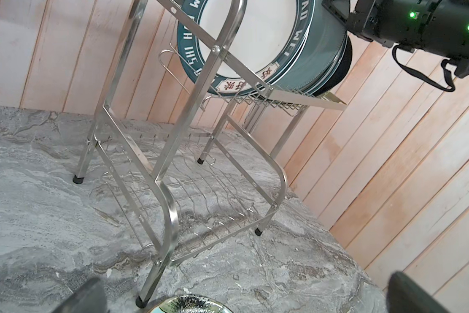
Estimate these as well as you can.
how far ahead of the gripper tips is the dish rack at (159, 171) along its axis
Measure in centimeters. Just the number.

23.0

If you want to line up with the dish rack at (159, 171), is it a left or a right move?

left

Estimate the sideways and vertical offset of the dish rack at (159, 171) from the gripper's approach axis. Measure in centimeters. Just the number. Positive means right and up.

-10.9, -12.0

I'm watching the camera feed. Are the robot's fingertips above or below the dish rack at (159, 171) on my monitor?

below

